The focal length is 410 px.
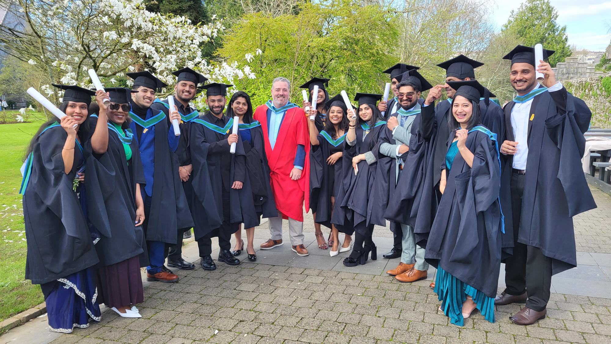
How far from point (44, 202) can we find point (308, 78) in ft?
27.8

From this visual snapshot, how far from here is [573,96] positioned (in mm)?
3156

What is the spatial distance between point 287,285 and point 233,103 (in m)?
2.22

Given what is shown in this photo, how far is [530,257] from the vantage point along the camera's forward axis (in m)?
3.30

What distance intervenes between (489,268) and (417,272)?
106 centimetres

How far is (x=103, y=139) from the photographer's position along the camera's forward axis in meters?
3.32

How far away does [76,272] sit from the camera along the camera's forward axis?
324 centimetres

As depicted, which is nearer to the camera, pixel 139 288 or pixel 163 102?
pixel 139 288

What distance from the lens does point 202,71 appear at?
7812 millimetres

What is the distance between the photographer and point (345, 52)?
11352mm

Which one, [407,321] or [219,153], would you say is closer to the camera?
[407,321]

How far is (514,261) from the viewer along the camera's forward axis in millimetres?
3592

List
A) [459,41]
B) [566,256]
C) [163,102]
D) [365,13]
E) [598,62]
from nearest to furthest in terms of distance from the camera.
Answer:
[566,256], [163,102], [365,13], [459,41], [598,62]

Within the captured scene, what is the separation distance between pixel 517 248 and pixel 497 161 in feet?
2.74

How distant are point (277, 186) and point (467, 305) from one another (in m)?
2.64

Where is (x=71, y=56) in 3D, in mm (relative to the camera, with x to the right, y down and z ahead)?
(-3597, -1771, 6352)

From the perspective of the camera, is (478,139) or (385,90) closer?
(478,139)

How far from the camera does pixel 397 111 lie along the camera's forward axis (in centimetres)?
445

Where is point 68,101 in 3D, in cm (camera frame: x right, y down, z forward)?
(-184, -55, 321)

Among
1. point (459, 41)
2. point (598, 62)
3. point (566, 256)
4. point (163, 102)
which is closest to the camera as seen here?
point (566, 256)

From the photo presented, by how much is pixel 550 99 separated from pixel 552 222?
962 millimetres

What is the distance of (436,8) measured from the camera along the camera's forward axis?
62.2 feet

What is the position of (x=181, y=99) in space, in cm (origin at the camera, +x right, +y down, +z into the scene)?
(-139, -81, 463)
